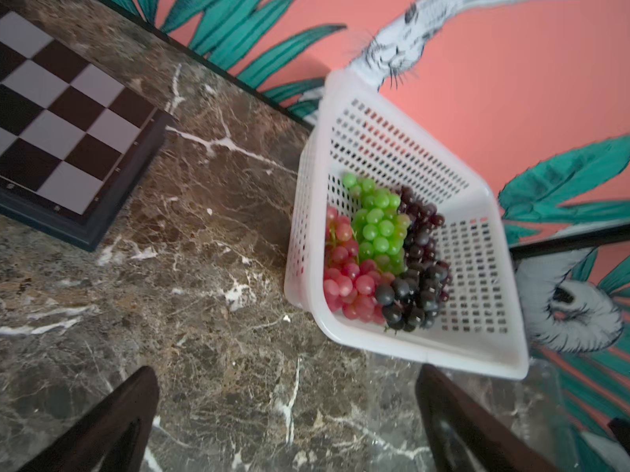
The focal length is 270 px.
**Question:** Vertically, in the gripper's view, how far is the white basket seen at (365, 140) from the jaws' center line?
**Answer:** 0.026 m up.

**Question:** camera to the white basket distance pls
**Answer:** 0.362 m.

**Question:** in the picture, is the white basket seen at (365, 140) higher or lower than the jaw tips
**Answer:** Higher.

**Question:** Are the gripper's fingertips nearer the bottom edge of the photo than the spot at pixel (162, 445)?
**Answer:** No.

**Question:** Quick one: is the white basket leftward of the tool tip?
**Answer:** No.

